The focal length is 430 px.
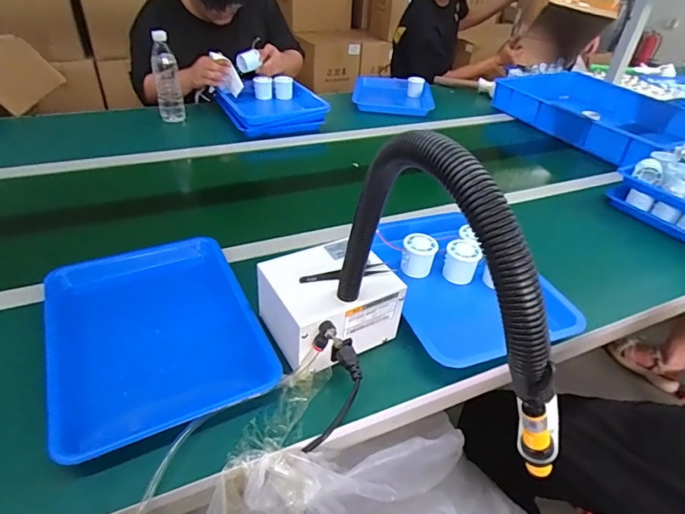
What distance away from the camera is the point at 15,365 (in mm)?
716

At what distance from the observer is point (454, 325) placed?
0.76m

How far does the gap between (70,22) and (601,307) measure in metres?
2.46

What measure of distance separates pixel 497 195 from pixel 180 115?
3.775ft

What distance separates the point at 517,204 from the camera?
3.408 ft

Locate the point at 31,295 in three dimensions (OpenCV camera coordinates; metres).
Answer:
(-0.460, 0.056, 0.643)

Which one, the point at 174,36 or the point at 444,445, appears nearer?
the point at 444,445

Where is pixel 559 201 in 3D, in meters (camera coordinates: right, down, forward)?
(0.517, -0.131, 1.035)

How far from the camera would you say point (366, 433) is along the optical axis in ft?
1.80

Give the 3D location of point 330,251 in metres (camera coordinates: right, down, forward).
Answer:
(-0.017, -0.007, 0.607)

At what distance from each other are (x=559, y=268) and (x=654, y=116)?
73.9 centimetres

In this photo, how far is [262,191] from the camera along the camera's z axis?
1.19 metres

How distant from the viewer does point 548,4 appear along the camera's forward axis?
149.5cm

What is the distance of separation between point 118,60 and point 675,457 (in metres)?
2.85

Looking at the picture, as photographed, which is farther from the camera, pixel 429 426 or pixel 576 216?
pixel 576 216

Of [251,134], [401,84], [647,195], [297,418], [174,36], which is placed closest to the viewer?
[297,418]

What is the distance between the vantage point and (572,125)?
1.26 m

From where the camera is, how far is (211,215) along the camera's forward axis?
1.13 metres

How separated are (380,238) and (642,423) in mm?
547

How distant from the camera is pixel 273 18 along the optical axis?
4.852ft

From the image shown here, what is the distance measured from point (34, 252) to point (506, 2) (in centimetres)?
195.5

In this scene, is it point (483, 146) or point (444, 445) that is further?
point (483, 146)

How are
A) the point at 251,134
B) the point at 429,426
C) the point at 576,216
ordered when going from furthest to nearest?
the point at 251,134, the point at 576,216, the point at 429,426
